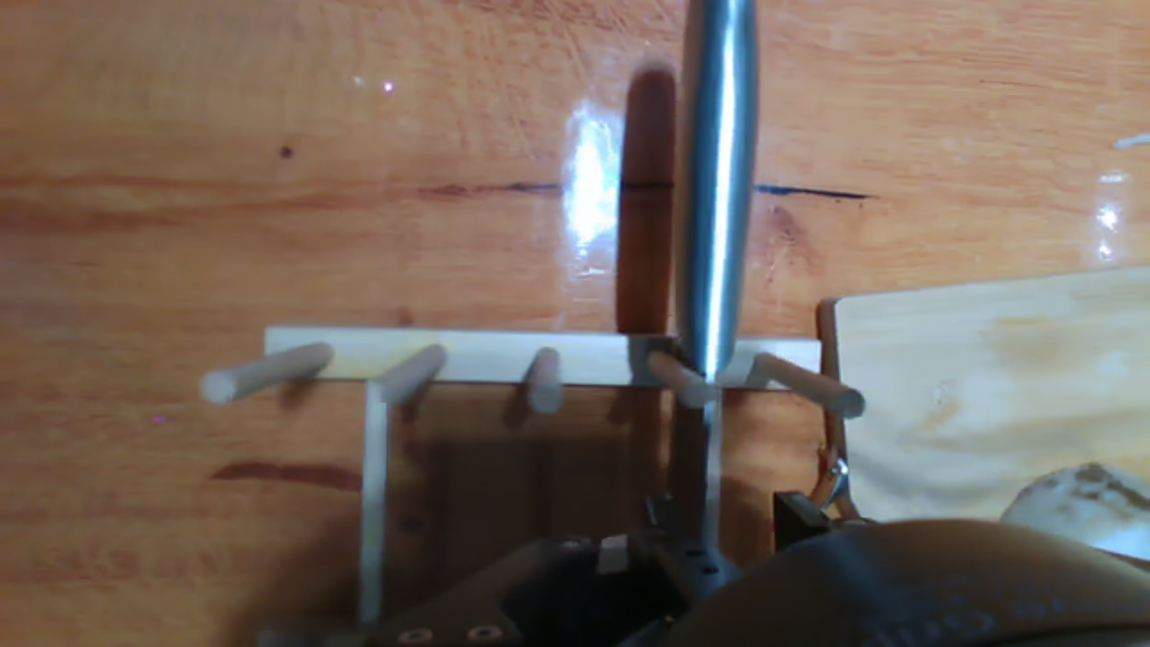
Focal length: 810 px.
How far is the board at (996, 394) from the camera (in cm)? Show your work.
Real size ≈ 8.8 cm
Opposite edges: (985, 282), (1007, 506)
Size in the image = sqrt((1007 - 985)^2 + (506 - 282)^2) = 225 px
Depth = focal length * real size / size in the image = 810 * 8.8 / 225 = 31.7 cm
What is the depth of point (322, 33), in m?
0.321
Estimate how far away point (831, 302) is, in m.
0.321
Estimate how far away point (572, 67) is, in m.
0.326
